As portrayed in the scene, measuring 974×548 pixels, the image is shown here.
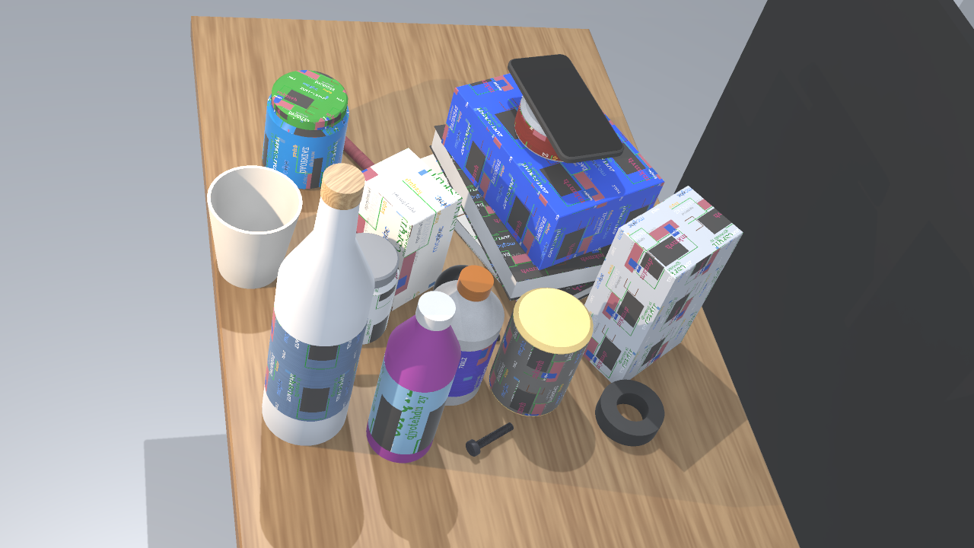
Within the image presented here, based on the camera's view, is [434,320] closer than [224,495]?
Yes

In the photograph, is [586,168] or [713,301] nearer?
[586,168]

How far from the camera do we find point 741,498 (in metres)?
1.086

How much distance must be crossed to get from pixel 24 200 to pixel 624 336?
1.490 m

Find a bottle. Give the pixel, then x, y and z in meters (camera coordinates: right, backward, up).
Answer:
(319, 319), at (-0.128, -0.884, -0.035)

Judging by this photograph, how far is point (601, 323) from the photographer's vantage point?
1.111 metres

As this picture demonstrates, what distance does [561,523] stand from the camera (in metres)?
1.028

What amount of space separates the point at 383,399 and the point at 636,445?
0.264 meters

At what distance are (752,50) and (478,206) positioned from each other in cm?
59.6

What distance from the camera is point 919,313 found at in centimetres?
127.0

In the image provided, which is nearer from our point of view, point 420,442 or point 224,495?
point 420,442

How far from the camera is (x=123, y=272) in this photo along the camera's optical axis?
2.125 meters

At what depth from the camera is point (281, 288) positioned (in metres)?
0.890

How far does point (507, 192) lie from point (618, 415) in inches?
9.73

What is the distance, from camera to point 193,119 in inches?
94.90

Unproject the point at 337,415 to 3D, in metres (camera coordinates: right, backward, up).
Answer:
(-0.130, -1.008, -0.124)

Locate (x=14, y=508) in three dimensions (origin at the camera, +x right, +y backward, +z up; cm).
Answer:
(-73.3, -179.5, -36.4)

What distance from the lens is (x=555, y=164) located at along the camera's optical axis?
1136 millimetres
